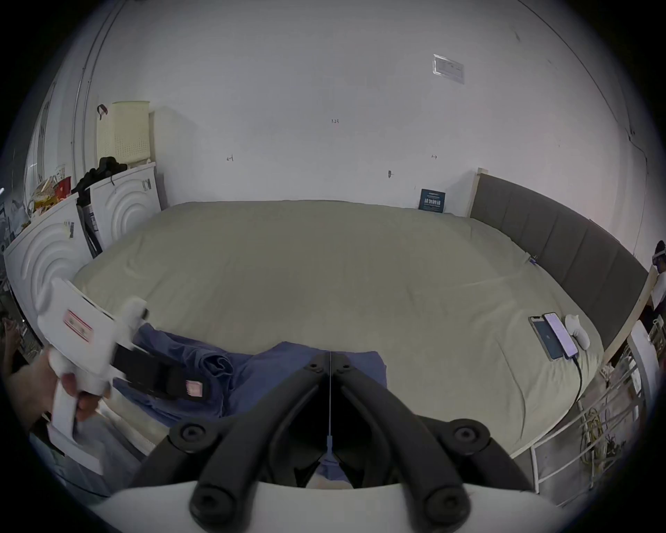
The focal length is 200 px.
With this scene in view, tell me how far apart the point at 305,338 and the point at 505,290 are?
0.551 meters

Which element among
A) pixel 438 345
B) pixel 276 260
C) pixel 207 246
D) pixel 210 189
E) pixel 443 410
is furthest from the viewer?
pixel 210 189

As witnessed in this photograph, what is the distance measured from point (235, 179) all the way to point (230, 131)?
0.314m

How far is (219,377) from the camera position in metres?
0.207

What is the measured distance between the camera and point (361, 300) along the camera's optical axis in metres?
0.395

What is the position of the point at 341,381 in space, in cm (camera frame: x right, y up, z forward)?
(0.4, -5.0, 7.7)

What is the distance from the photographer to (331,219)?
0.792 metres

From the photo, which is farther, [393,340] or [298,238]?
[298,238]

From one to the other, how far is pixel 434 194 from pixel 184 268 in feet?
4.350

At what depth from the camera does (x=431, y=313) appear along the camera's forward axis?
0.369 m

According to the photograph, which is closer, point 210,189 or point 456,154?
point 456,154

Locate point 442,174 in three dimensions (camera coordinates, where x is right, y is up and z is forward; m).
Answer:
(0.685, 0.581, 1.025)

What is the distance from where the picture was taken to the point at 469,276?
478mm

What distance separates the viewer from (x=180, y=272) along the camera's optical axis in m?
0.424

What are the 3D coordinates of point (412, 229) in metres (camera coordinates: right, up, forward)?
(0.320, 0.152, 0.750)

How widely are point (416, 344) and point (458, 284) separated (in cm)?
24.6

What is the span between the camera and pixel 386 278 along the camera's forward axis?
46.2 centimetres

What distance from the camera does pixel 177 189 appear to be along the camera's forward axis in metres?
1.079

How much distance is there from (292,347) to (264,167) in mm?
1101

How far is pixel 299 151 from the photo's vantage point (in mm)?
998

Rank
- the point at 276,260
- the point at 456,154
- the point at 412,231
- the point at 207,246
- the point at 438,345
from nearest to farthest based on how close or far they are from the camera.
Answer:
the point at 438,345
the point at 276,260
the point at 207,246
the point at 412,231
the point at 456,154

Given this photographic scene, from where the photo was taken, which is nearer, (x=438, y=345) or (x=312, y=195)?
(x=438, y=345)

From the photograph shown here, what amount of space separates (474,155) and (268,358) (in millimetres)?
1478
